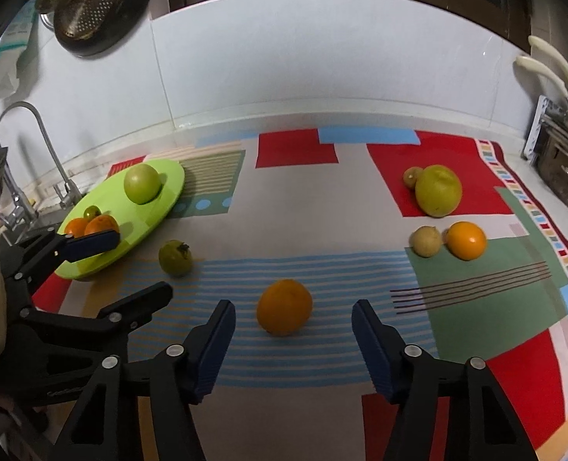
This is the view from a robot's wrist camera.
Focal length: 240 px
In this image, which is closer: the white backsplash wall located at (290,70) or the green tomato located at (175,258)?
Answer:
The green tomato
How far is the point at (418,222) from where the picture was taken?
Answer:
20.4 cm
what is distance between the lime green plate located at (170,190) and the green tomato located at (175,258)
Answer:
11.9 cm
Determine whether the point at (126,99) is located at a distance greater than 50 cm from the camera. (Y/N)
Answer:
N
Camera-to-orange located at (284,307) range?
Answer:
13.2 cm
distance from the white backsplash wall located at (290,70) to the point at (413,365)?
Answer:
36.7 cm
